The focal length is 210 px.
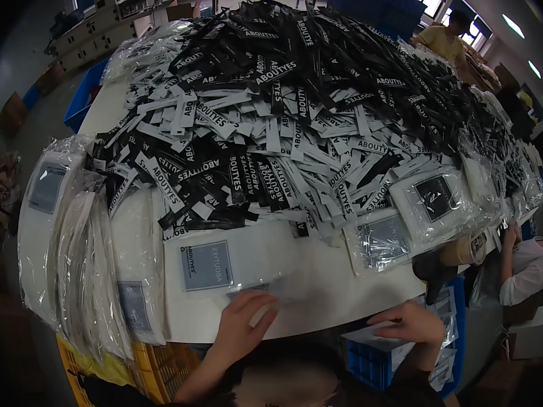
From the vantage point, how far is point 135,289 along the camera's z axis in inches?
11.80

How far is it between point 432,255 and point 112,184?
0.779 m

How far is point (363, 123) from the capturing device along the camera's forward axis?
1.210ft

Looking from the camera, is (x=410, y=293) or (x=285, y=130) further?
(x=410, y=293)

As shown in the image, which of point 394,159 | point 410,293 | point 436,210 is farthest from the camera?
point 410,293

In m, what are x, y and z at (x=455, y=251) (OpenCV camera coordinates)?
(0.463, 0.123, 0.359)

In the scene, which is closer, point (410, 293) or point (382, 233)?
point (382, 233)

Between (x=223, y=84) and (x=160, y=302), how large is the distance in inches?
16.15

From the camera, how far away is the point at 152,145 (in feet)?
1.213

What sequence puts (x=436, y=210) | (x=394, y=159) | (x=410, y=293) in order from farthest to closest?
1. (x=410, y=293)
2. (x=394, y=159)
3. (x=436, y=210)

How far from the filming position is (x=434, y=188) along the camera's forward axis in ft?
1.093

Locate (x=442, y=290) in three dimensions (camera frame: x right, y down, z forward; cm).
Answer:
(62.4, 32.5, 51.7)

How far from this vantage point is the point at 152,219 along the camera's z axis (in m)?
0.363

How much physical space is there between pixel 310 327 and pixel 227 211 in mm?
283

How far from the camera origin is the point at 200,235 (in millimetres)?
388

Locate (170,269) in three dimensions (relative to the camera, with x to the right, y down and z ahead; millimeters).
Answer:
(-198, 129, 359)

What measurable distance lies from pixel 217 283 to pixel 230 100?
32.6 cm

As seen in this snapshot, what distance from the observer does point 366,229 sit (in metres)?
0.384

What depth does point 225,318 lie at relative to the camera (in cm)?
26.6

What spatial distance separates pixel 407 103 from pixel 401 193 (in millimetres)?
198

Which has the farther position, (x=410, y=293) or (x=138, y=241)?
(x=410, y=293)

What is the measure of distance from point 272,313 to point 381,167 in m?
0.350

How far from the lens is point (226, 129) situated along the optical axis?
315 mm
